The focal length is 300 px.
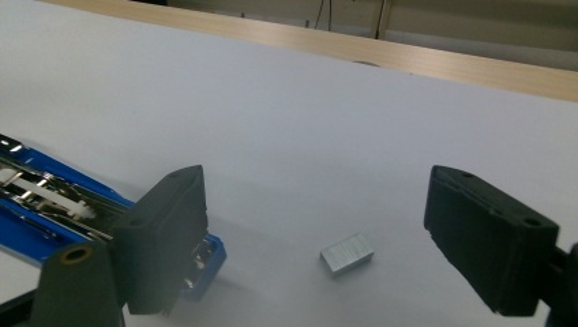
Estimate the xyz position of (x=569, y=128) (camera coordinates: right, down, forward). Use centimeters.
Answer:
(20.6, -2.6, 21.5)

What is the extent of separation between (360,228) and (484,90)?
181mm

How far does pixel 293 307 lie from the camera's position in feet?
0.45

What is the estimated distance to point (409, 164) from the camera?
0.20 metres

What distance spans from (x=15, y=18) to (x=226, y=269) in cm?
43.9

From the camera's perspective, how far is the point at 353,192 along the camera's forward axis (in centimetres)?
18.0

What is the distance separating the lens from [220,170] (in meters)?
0.19

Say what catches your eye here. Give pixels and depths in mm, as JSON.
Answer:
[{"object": "small staple block", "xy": [348, 252], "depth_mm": 149}]

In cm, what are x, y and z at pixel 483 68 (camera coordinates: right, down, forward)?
(20.6, -10.1, 30.9)

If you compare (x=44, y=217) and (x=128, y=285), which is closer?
(x=128, y=285)

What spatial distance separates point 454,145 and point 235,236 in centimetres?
16.1

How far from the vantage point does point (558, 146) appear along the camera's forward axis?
20.4cm

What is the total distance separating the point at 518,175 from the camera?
187mm

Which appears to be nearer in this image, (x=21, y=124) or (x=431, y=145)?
(x=431, y=145)

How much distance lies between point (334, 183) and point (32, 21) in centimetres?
42.5

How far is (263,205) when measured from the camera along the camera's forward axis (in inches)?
6.87

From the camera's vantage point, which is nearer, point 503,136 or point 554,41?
point 503,136

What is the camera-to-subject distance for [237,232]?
16.3 cm
